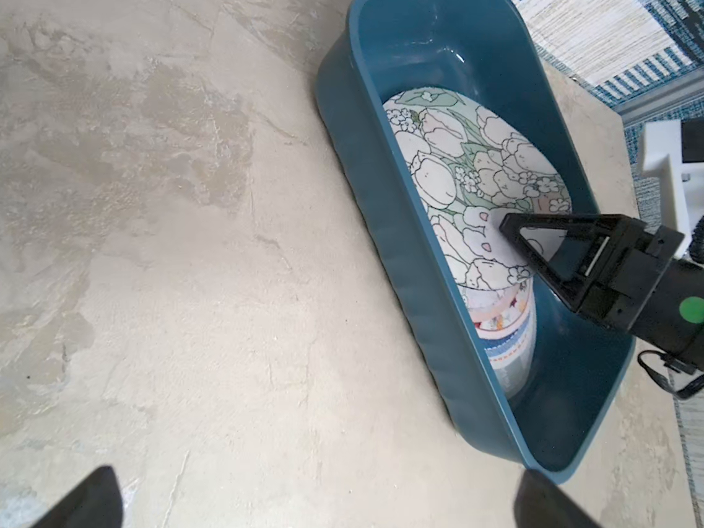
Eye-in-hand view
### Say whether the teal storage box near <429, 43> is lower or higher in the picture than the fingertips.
higher

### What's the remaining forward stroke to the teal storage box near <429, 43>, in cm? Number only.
37.2

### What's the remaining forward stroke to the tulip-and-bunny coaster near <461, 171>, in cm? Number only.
27.6

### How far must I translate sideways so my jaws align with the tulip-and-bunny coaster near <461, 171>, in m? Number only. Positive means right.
0.109

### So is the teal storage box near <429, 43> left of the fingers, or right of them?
right

